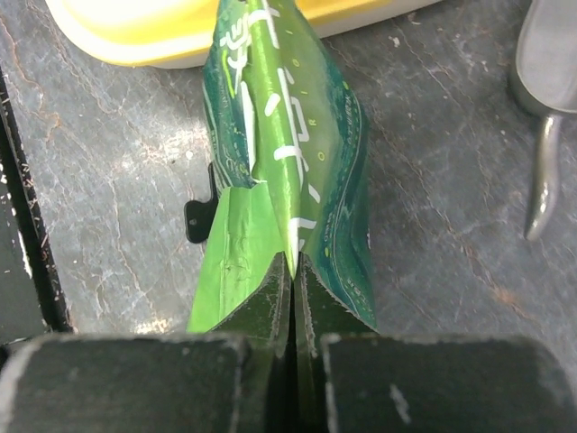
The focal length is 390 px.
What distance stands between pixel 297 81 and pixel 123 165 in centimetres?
25.3

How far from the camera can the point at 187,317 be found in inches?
13.50

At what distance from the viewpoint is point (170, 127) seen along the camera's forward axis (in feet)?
1.147

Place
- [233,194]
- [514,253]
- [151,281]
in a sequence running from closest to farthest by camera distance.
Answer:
[233,194], [514,253], [151,281]

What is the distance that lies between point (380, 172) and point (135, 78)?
0.236 meters

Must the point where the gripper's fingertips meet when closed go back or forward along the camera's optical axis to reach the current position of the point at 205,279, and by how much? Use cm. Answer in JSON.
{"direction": "forward", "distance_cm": 3.6}

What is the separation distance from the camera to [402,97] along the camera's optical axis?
32.7 centimetres

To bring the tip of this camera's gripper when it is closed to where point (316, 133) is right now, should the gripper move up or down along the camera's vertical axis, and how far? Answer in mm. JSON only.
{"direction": "up", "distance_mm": 52}

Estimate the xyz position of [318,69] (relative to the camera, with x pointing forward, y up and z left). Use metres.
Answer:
(0.168, 0.064, -0.013)

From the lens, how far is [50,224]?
0.361m

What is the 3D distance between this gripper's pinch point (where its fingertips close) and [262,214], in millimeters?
25

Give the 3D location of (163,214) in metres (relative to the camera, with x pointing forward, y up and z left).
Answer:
(0.348, 0.002, 0.111)

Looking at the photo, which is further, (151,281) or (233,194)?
(151,281)

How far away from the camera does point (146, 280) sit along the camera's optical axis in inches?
13.71

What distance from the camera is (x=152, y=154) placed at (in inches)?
13.81

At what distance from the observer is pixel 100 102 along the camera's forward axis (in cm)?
35.8

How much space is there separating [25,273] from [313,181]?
13.17 inches

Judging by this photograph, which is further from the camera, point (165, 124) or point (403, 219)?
point (165, 124)

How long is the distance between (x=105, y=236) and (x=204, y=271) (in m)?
0.209

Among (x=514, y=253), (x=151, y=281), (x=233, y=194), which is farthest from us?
(x=151, y=281)

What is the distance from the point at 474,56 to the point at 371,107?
0.096 meters

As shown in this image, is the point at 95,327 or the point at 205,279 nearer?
the point at 205,279

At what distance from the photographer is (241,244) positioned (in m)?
0.173

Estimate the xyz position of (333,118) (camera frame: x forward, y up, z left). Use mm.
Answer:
(169, 43, -20)

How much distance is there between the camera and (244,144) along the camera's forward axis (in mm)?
159

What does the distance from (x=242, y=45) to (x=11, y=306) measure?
1.160 ft

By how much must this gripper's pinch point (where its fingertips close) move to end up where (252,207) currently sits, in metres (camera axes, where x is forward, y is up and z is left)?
(0.019, 0.022, 0.017)
